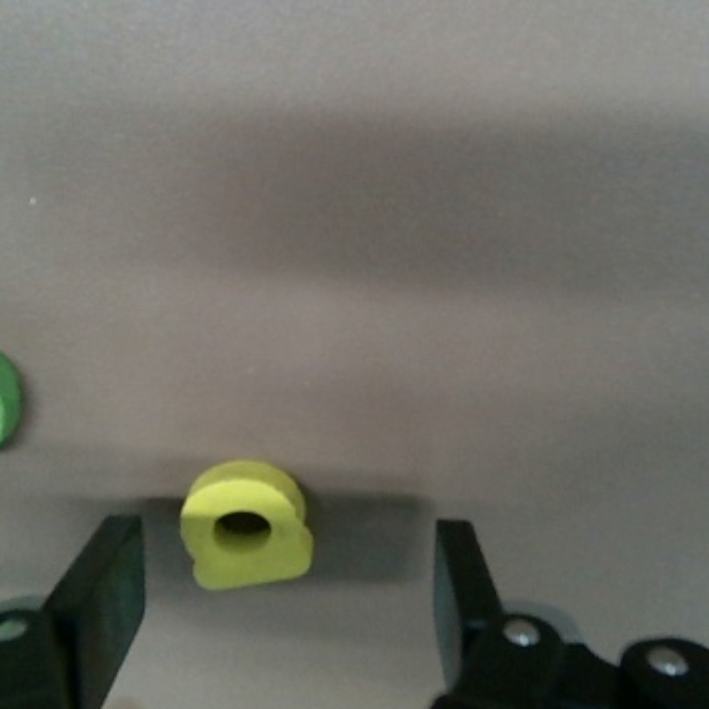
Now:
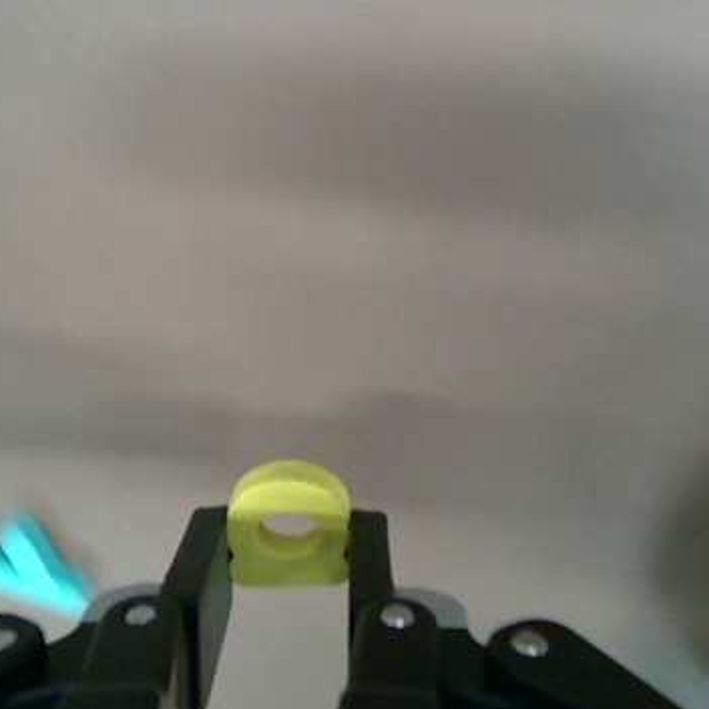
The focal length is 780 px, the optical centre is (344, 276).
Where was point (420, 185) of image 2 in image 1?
[616, 313]
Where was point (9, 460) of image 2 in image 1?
hidden
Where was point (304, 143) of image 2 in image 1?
[471, 267]
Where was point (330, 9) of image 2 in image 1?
[507, 101]
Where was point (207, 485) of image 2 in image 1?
[340, 684]
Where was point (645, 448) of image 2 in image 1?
out of view
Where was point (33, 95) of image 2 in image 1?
[135, 221]
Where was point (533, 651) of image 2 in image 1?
on the gripper
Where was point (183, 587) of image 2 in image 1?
on the gripper
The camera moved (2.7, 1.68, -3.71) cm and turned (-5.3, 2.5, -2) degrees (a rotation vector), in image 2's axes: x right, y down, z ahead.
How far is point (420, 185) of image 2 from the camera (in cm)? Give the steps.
Match in image 1: (616, 313)
Lens distortion: small
Corrected for the turn = (616, 313) rotated by (5.3, -2.5, 2) degrees = (578, 250)
Shift in x = 578 − 420 = 158 px
Pixels from centre = 578 − 344 = 234 px
Depth = (focal length × move right − pixels from centre × move ahead) ÷ shift = (780 × 2.7 − 234 × (-3.71)) ÷ 158 = (2106 − (-868.14)) ÷ 158 = 2974.14 ÷ 158 = 18.8 cm
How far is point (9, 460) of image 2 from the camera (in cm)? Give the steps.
Match in image 1: hidden, so can't triangulate
Estimated depth ≈ 21.5 cm
